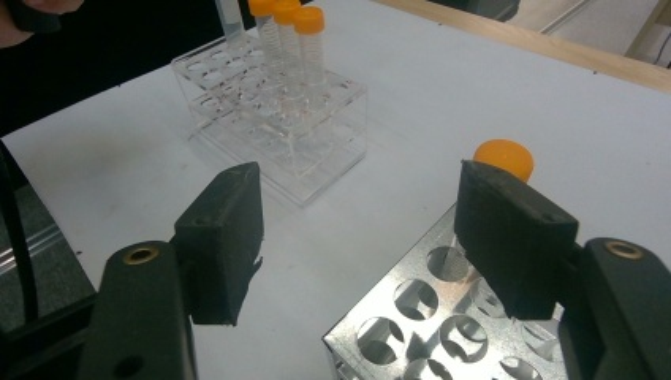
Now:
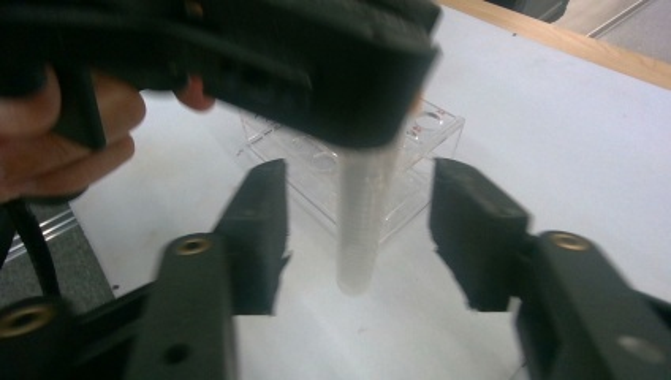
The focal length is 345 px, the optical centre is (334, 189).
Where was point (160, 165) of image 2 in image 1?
[119, 152]
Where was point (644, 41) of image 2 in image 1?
[592, 34]
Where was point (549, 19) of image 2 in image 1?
[504, 17]
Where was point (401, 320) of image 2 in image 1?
[325, 256]
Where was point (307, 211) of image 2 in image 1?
hidden
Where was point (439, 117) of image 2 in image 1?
[347, 86]
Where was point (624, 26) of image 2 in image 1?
[573, 21]
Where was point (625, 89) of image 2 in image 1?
[530, 63]
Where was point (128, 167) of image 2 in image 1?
[90, 156]
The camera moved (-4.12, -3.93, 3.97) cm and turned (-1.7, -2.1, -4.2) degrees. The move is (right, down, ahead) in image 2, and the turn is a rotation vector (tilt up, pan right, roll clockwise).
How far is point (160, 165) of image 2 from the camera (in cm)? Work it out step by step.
In image 1: (119, 152)
Lens distortion: small
Without the rotation = (119, 152) rotated by (1.7, 2.1, 4.2) degrees = (139, 128)
Parallax in y = 128 − 165 = -37 px
Pixels from centre = 128 − 189 = -61 px
Depth = (focal length × move down − pixels from centre × move ahead) ÷ parallax = (345 × (-3.93) − (-61) × 3.97) ÷ (-37) = (-1355.85 − (-242.17)) ÷ (-37) = -1113.68 ÷ (-37) = 30.1 cm
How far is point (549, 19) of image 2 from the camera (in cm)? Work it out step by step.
In image 1: (504, 17)
Lens distortion: small
Without the rotation = (504, 17) rotated by (1.7, 2.1, 4.2) degrees = (536, 14)
Parallax in x = 536 − 549 = -13 px
Pixels from centre = 536 − 334 = 202 px
Depth = (focal length × move right − pixels from centre × move ahead) ÷ parallax = (345 × (-4.12) − 202 × 3.97) ÷ (-13) = (-1421.4 − 801.94) ÷ (-13) = -2223.34 ÷ (-13) = 171.0 cm
